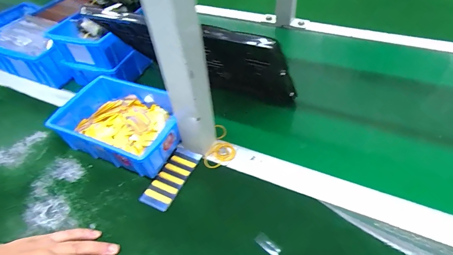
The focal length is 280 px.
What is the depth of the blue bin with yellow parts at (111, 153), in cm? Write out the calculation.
Endpoints: (58, 108), (171, 154)
Actual span ≈ 20.5 cm
Apparent span = √((171 − 58)² + (154 − 108)²) = 122 px
Depth = focal length × actual span / apparent span = 280 × 20.5 / 122 = 47.0 cm
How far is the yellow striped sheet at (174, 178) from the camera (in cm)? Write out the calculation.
Endpoints: (192, 152), (151, 206)
Actual span ≈ 10.3 cm
Apparent span = √((192 − 151)² + (206 − 152)²) = 68 px
Depth = focal length × actual span / apparent span = 280 × 10.3 / 68 = 42.4 cm
